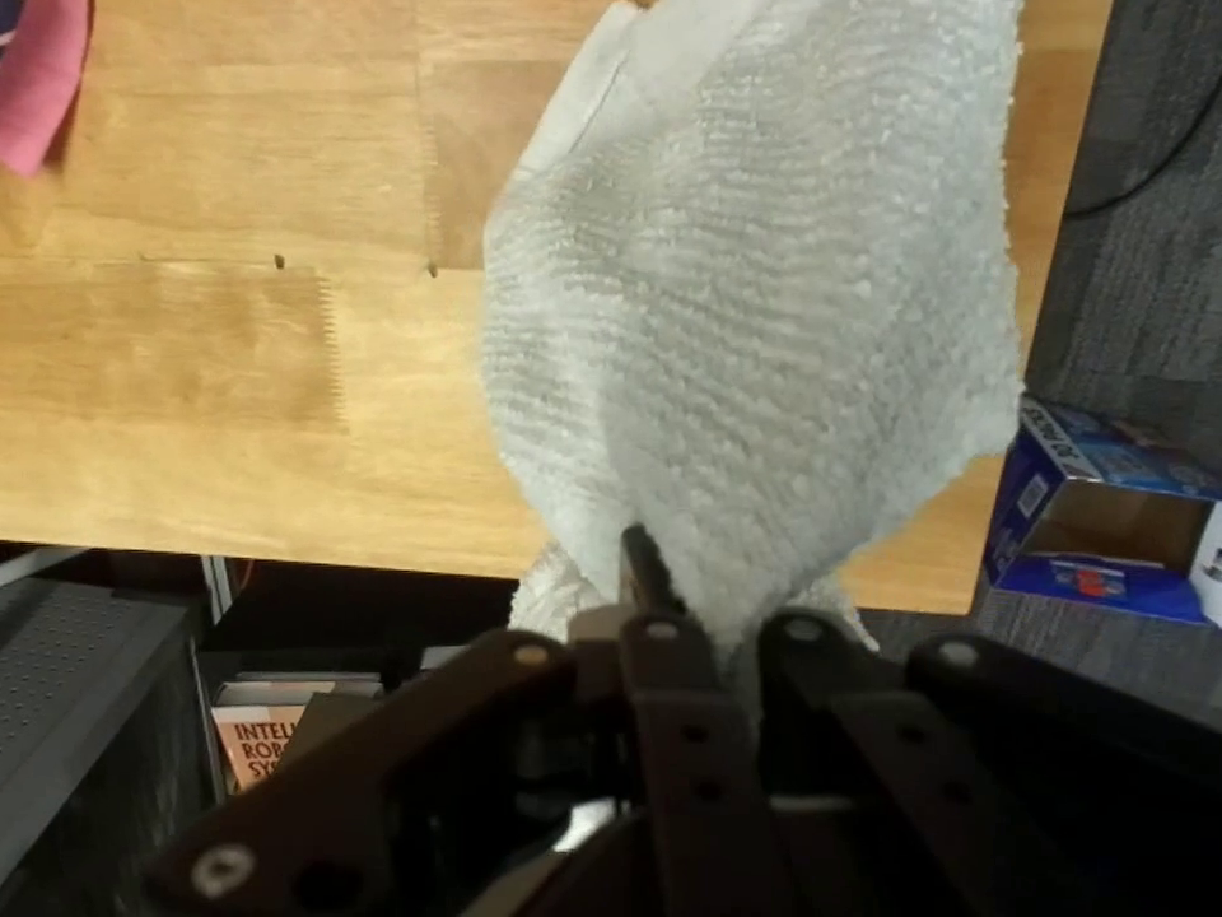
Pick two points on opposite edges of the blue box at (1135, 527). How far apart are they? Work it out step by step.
Real span ~ 29.2 cm
Edges: (1114, 609), (1159, 439)
Apparent span = sqrt((1159 - 1114)**2 + (609 - 439)**2) = 176 px
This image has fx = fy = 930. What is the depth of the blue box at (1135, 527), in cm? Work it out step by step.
Distance from the camera = focal length * real span / apparent span = 930 * 29.2 / 176 = 154.3 cm
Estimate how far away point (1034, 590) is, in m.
1.520
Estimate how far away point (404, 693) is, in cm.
11.2
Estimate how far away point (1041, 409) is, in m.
1.460
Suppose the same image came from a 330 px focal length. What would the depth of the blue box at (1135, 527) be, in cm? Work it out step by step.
Distance from the camera = focal length * real span / apparent span = 330 * 29.2 / 176 = 54.8 cm
